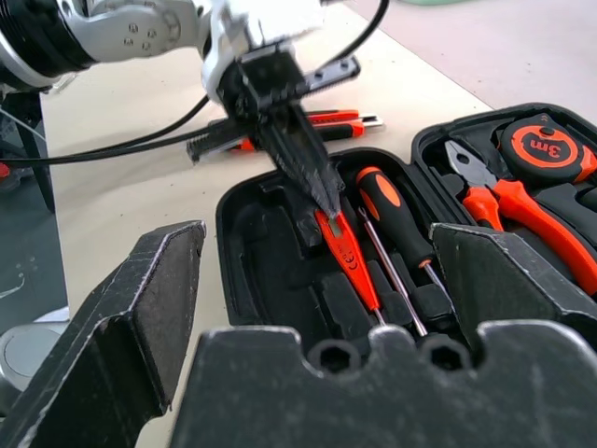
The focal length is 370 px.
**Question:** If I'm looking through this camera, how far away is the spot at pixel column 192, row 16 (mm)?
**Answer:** Approximately 247mm.

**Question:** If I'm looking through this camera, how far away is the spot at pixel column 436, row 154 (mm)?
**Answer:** 287mm from the camera.

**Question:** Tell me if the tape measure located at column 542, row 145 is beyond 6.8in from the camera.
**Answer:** Yes

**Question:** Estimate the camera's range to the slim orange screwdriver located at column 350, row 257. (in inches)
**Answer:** Maybe 9.1in.

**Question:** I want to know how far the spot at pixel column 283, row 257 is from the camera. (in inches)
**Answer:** 9.8in.

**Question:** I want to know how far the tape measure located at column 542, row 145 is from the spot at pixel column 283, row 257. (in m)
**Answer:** They're about 0.208m apart.

